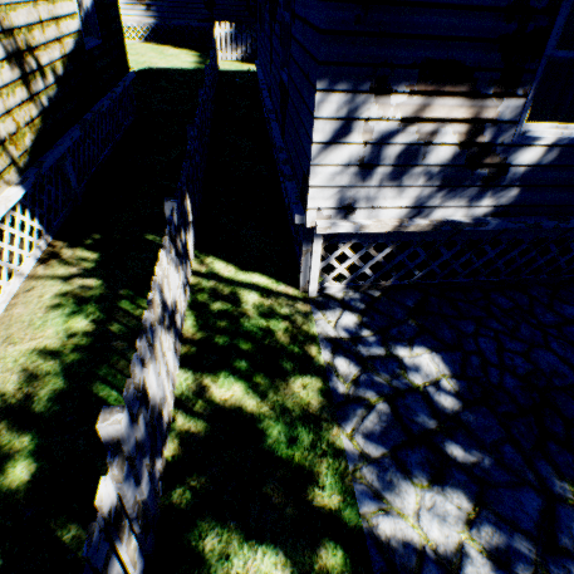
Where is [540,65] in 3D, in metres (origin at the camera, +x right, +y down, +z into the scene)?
(2.36, -2.06, 3.53)

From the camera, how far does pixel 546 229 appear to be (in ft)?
16.0

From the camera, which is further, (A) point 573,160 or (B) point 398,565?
(A) point 573,160

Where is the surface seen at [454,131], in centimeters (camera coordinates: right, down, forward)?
(167, -156, 386)

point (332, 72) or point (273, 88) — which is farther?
point (273, 88)

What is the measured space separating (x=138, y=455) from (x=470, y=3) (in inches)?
165

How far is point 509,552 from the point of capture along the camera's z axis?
115 inches

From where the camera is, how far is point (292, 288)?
514cm

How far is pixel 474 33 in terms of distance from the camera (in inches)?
131

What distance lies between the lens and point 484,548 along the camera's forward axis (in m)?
2.93

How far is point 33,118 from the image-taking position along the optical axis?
5.16m

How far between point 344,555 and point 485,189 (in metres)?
3.72

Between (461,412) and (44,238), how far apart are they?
561 centimetres

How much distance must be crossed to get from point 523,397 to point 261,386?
256 centimetres

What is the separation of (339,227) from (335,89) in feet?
4.57

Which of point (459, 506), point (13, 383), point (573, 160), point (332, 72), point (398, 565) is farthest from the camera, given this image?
point (573, 160)

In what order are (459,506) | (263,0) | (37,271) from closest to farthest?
(459,506) < (37,271) < (263,0)

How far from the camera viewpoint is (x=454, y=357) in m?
4.31

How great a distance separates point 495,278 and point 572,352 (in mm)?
1267

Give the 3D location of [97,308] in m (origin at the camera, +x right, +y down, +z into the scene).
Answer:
(-2.17, 0.23, 4.72)

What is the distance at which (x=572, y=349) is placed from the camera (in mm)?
4453

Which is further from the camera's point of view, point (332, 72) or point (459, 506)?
point (332, 72)

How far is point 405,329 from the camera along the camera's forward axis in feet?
15.1
